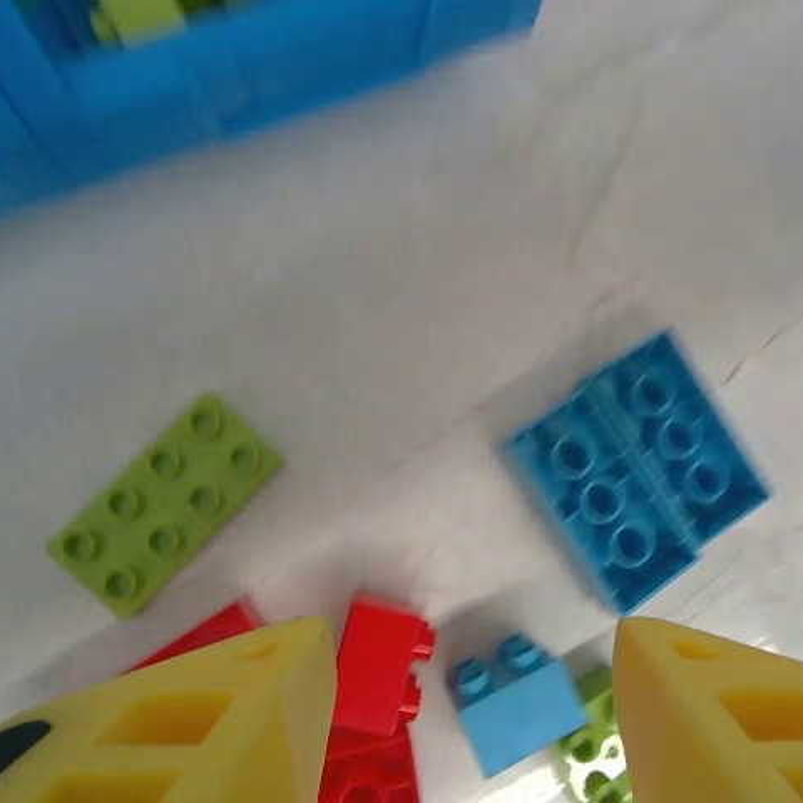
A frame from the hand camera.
Input: Tell me if the small blue brick near column 517, row 701 is up or down from the green brick near column 208, row 464 in this photo.
Output: down
Input: Does the small blue brick near column 517, row 701 measure under 6.2 centimetres across? Yes or no?
Output: yes
Input: Relative to the small blue brick near column 517, row 701, tell me if the green brick near column 208, row 464 is right or left in the image.
Output: left
Input: Is the green brick near column 208, row 464 too broad to fit between fingers with a 5 centimetres opening? Yes or no?
Output: no
